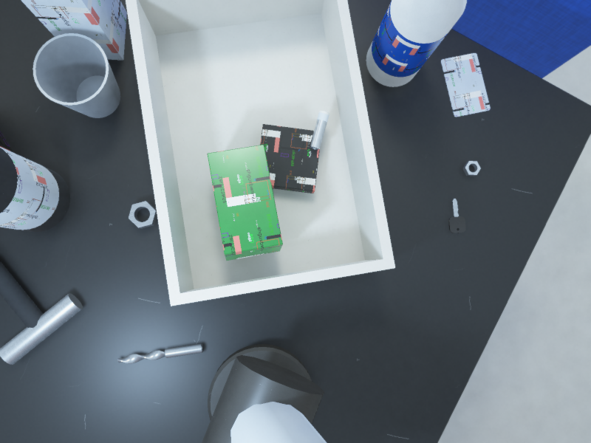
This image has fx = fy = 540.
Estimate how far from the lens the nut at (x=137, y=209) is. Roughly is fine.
719 mm
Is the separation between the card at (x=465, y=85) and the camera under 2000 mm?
yes
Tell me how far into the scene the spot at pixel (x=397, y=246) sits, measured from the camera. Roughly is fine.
747 mm
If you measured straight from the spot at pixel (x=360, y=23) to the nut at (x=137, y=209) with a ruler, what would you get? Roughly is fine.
408 mm
